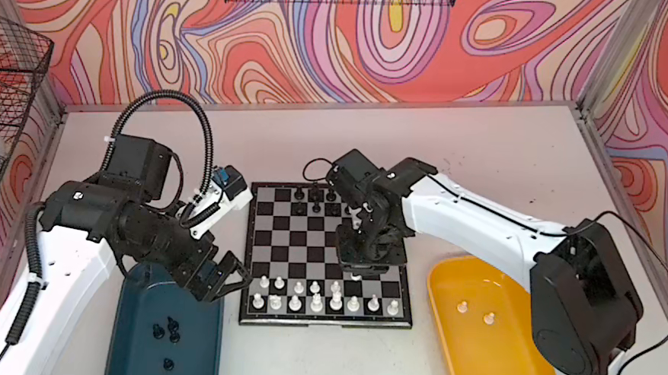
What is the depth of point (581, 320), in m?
0.505
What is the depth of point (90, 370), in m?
0.806
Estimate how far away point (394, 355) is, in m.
0.890
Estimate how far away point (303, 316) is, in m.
0.904
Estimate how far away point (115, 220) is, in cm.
52.5
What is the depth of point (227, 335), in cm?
92.0
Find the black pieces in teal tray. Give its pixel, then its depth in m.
(174, 331), 0.892 m
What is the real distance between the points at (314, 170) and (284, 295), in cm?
25.7
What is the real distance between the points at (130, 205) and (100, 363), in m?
0.392
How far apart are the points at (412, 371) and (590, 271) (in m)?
0.399
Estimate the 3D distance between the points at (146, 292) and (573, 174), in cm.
85.3
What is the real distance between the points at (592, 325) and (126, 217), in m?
0.444
